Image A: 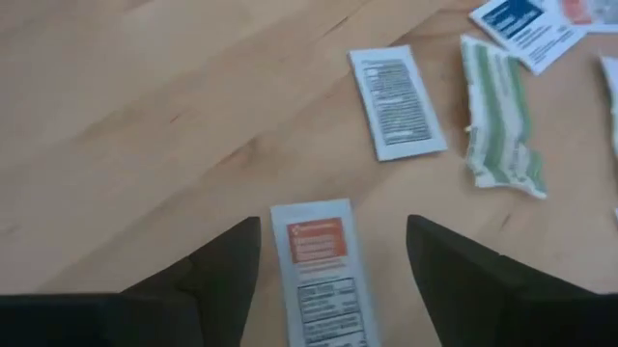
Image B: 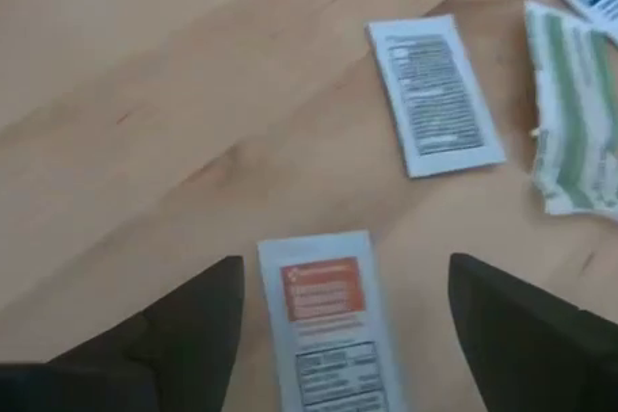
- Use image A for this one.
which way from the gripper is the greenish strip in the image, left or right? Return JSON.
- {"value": "right"}
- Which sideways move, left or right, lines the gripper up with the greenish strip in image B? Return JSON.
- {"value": "right"}
